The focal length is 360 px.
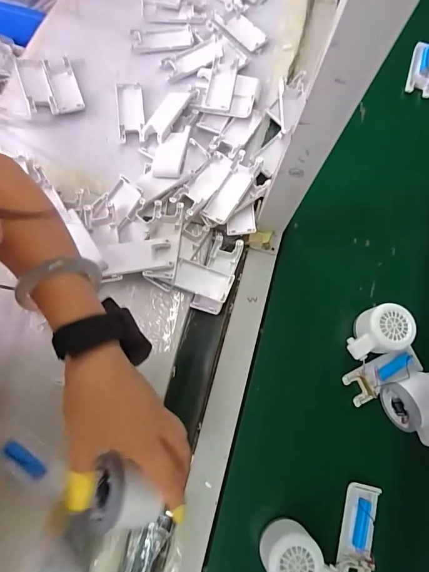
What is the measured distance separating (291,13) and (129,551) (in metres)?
0.802

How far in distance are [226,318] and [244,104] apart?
321 mm

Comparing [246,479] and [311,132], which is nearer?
[311,132]

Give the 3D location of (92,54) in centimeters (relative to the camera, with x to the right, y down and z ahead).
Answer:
(-19.0, -36.1, 56.5)

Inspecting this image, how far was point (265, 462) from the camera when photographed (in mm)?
541

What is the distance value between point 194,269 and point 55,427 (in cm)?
25.2

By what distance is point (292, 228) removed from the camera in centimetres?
52.4

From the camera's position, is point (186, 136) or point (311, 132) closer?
point (311, 132)

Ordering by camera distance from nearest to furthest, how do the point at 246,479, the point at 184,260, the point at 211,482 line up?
the point at 211,482, the point at 184,260, the point at 246,479

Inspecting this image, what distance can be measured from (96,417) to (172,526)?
231 mm

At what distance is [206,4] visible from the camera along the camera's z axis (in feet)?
1.954

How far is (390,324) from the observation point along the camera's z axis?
44.1cm

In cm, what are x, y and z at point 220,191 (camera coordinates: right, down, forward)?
(0.8, -13.0, 49.4)

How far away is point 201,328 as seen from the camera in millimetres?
468

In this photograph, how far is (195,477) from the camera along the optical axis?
1.395 feet

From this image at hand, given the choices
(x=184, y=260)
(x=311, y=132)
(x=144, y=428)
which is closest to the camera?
(x=144, y=428)

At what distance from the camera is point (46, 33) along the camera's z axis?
0.559 m

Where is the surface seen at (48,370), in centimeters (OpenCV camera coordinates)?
(-20.8, 10.6, 45.3)

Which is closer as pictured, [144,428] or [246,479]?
[144,428]

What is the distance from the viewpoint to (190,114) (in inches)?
21.05

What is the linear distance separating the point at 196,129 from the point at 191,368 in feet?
1.129

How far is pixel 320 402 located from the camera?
22.05 inches

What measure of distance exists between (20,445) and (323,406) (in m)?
0.412
